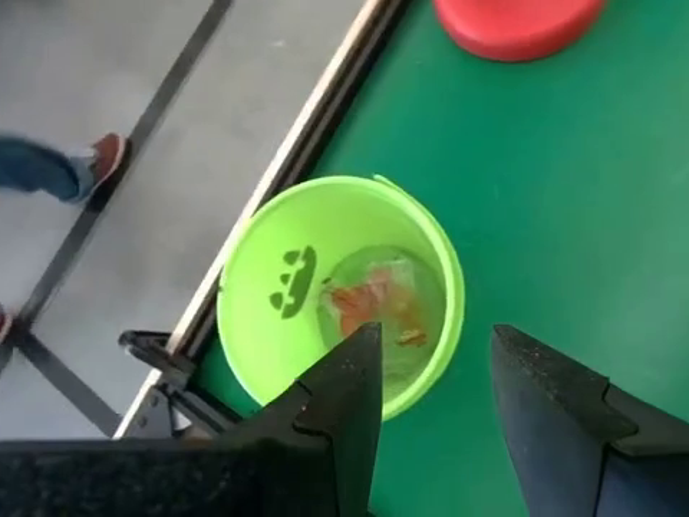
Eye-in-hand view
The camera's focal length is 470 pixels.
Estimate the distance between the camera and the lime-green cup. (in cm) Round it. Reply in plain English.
33 centimetres from the camera.

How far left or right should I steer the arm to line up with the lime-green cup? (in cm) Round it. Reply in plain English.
My estimate is 5 centimetres left.

